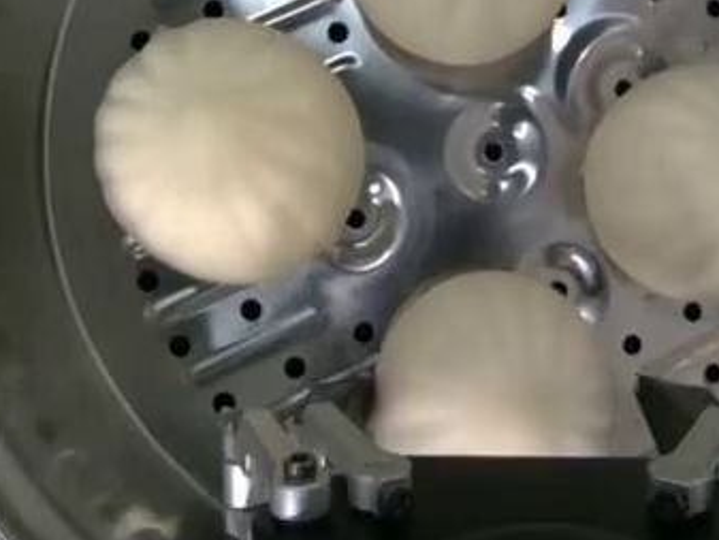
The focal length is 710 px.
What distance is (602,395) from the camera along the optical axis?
0.227m

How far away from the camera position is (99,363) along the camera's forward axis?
231 mm

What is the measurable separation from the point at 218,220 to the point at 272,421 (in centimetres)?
5.5

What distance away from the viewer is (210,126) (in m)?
0.188

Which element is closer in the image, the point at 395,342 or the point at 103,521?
the point at 103,521

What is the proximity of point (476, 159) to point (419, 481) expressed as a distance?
115 millimetres

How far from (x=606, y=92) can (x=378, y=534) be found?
0.533 feet

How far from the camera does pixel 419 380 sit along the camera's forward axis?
0.234 meters

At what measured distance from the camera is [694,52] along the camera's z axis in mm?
226

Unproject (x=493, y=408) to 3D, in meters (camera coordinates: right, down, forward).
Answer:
(0.043, 0.044, 0.225)

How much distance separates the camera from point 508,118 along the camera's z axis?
0.231 meters

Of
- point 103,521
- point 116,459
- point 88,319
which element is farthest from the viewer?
point 88,319

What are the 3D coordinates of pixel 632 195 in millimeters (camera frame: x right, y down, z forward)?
(82, -22, 203)

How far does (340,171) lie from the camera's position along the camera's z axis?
202 mm

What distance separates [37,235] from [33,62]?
0.050 metres

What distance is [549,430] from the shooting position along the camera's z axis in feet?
0.727

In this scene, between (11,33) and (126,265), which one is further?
(126,265)

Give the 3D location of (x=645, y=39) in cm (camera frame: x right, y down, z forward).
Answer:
(9.8, -7.9, 22.7)

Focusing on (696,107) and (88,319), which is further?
(88,319)

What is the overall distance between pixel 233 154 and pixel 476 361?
0.101 meters

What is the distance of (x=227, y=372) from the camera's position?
0.238 metres

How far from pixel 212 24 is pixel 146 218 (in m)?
0.056

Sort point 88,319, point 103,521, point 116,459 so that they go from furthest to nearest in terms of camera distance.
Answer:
point 88,319, point 116,459, point 103,521
